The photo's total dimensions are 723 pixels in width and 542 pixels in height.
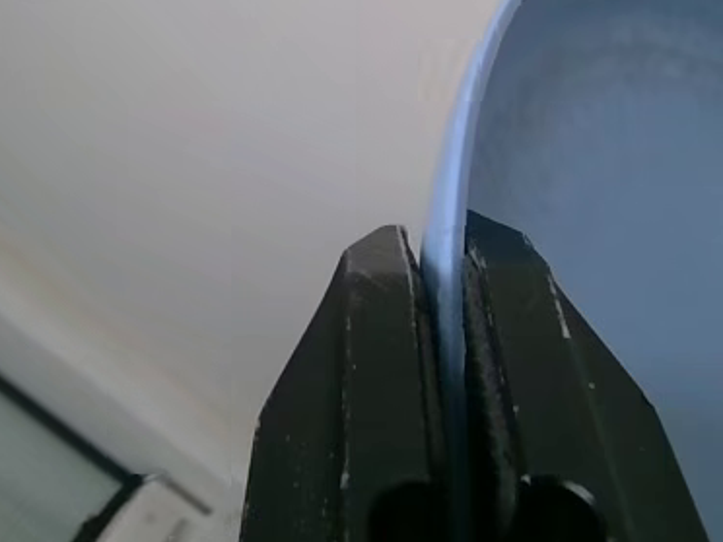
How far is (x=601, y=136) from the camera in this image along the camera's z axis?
0.144 metres

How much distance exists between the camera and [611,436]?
2.55 inches

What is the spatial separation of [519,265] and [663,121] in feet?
0.313

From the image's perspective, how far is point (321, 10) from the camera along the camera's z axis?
80.3cm

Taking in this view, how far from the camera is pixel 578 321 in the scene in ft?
0.238

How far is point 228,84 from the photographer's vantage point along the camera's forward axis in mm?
912

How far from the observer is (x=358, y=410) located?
6.5 cm

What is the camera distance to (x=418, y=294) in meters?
0.077

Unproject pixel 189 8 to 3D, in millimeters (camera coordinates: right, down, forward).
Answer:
(-198, -302, 855)

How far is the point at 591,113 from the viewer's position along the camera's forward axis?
0.143 meters

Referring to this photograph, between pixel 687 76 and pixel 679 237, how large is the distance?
0.115 ft

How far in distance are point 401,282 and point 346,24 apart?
2.542 ft

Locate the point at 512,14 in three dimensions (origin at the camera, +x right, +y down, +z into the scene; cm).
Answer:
(2.2, -3.8, 11.1)

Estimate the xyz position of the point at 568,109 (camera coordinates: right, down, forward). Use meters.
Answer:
(0.038, -0.029, 0.138)

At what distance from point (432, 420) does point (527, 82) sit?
81 millimetres

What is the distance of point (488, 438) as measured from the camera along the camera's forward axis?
0.216 ft

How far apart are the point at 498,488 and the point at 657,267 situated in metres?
0.098
